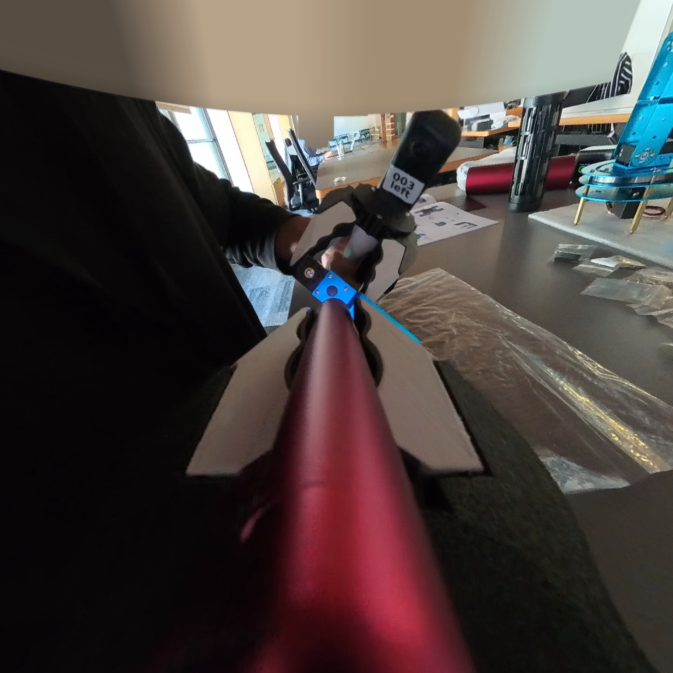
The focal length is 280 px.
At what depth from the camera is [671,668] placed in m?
0.109

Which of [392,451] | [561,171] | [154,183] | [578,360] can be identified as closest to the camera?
[392,451]

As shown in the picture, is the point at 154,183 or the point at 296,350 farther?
the point at 154,183

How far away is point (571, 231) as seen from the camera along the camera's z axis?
16.79 inches

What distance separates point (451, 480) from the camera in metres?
0.061

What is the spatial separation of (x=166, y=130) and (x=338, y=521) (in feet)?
1.183

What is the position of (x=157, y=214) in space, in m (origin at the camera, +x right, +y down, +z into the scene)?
(-0.133, -0.091, 0.210)

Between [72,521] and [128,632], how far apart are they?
0.131 m

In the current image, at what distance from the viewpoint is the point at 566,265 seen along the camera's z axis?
1.165 ft

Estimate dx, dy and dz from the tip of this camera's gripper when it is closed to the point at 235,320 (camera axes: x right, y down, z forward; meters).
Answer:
(-0.100, -0.001, 0.129)

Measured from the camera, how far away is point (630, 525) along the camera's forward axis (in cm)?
14.5

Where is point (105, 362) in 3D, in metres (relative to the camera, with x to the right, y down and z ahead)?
(-0.129, 0.014, 0.157)

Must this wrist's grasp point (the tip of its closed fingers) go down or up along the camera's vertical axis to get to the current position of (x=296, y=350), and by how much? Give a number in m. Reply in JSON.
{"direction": "down", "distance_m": 0.020}

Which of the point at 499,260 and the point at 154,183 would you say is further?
the point at 499,260

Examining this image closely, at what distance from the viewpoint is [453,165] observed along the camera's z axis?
3.735 ft

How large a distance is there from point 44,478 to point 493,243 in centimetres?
54.3

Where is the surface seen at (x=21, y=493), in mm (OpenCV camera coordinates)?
(-128, 64, 115)

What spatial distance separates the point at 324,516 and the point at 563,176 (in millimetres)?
788

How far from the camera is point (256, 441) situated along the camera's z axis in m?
0.069

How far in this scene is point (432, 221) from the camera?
591 mm

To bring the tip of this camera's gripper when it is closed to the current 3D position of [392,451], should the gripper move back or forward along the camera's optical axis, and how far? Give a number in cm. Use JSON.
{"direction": "back", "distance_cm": 9.1}

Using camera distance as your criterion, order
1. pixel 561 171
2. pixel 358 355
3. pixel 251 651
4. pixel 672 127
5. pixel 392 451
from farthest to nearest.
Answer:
pixel 561 171, pixel 672 127, pixel 358 355, pixel 392 451, pixel 251 651

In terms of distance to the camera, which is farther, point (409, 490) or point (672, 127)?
point (672, 127)

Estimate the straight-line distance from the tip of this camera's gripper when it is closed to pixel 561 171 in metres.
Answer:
0.696

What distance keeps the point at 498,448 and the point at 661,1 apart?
20.702 feet

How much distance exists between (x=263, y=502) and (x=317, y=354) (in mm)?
39

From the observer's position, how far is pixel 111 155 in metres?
0.177
